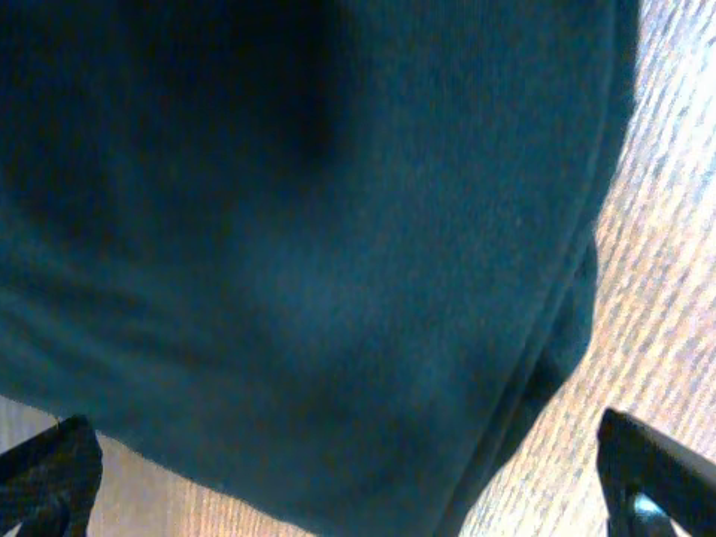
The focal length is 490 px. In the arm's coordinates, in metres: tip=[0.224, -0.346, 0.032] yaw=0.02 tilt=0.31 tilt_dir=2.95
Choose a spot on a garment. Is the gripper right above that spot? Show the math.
Garment: pixel (230, 208)
Spot straight below the gripper: (374, 346)
Error right in the picture ≈ -0.040 m
Error up in the picture ≈ 0.035 m
Picture right, in the arm's axes = (cos(yaw), sin(yaw)) = (cos(0.02), sin(0.02)) = (1.000, 0.020)
Picture up, in the arm's axes = (-sin(yaw), cos(yaw)) = (-0.020, 1.000)
Move = error right × picture right + error up × picture up = -0.040 × (1.000, 0.020) + 0.035 × (-0.020, 1.000) = (-0.041, 0.034) m
Goal = tip + move = (0.224, -0.346) + (-0.041, 0.034) = (0.183, -0.312) m
Distance to move = √((-0.041)² + 0.034²) = 0.053 m
Lined up (within 0.02 m)? 0.053 ≥ 0.02, so no
